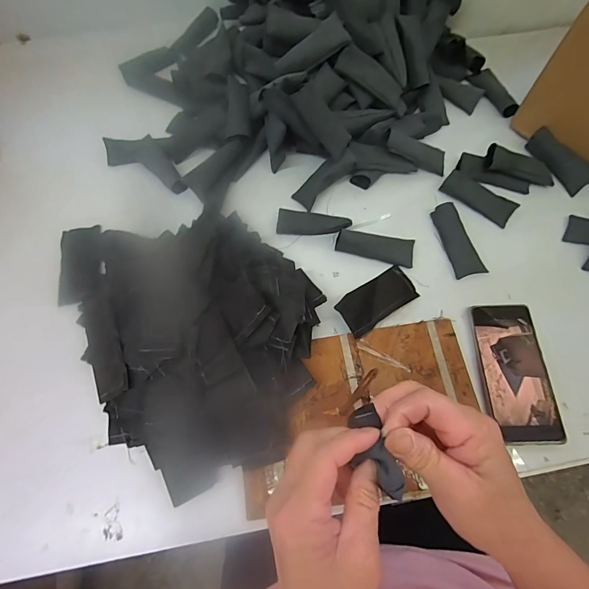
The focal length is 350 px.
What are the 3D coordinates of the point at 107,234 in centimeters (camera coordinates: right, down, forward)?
(-25.2, -8.0, 47.3)

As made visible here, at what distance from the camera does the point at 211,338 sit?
389 millimetres

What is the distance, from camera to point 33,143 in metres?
0.568

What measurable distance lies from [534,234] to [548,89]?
20.9 centimetres

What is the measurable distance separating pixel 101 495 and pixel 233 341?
220mm

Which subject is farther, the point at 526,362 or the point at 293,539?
the point at 526,362

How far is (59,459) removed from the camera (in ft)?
1.294

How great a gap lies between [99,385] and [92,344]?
0.051 m

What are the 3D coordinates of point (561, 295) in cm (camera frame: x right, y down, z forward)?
(34.8, 0.2, 45.6)

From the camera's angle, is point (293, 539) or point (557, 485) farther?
point (557, 485)

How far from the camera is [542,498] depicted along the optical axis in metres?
1.016

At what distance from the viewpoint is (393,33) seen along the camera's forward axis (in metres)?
0.514

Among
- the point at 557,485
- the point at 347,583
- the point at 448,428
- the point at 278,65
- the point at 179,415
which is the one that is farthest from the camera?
the point at 557,485

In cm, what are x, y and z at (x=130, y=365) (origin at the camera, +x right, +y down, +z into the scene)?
(-18.4, 8.0, 39.2)

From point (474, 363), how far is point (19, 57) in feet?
3.031

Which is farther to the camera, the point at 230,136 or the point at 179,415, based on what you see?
the point at 230,136

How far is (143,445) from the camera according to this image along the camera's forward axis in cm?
39.5

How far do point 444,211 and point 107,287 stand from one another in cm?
45.6

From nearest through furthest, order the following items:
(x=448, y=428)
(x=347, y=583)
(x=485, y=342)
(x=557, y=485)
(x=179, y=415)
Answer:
(x=347, y=583) < (x=448, y=428) < (x=179, y=415) < (x=485, y=342) < (x=557, y=485)

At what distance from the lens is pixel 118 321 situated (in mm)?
412

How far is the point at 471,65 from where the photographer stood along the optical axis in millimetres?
587

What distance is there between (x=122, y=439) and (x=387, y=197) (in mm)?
473

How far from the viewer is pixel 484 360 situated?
0.417 m
